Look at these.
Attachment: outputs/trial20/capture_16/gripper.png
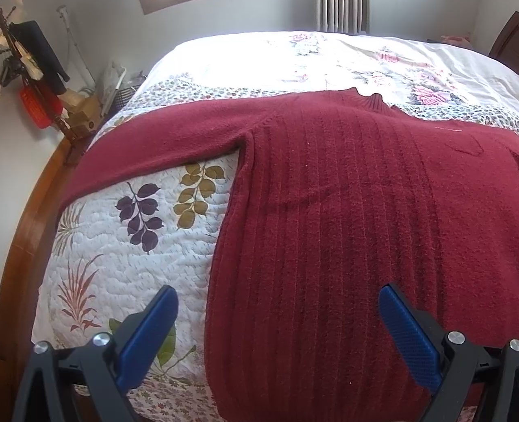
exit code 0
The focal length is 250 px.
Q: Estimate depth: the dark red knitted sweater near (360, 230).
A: 0.233 m.
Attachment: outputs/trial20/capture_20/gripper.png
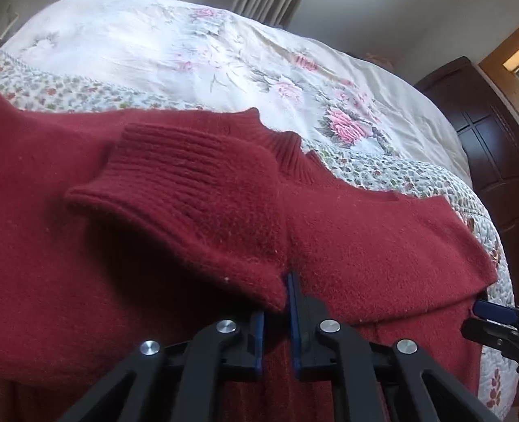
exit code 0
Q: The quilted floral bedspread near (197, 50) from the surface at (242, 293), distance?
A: 0.692 m.
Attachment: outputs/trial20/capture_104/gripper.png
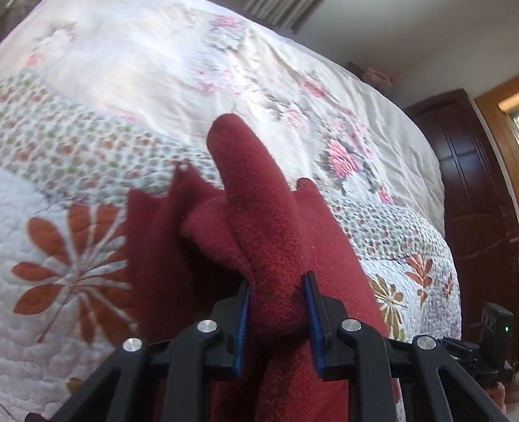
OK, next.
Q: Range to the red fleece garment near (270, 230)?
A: 0.124 m.
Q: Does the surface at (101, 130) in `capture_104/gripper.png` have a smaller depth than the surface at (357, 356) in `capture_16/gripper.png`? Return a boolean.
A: False
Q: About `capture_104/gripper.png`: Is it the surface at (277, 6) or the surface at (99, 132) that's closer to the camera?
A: The surface at (99, 132).
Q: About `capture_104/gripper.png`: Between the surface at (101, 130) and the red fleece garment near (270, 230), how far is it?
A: 0.283 m.
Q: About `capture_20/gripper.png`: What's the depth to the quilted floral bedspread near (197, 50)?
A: 0.569 m.
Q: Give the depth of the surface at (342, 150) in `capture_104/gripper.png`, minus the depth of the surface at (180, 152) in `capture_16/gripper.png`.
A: 0.430 m.
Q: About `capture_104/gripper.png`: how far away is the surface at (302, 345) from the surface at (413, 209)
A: 0.908 m.
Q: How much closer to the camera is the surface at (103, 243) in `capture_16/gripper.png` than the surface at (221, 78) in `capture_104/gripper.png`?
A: 0.357 m.
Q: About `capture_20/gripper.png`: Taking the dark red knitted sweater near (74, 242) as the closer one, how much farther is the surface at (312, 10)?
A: 1.072 m.
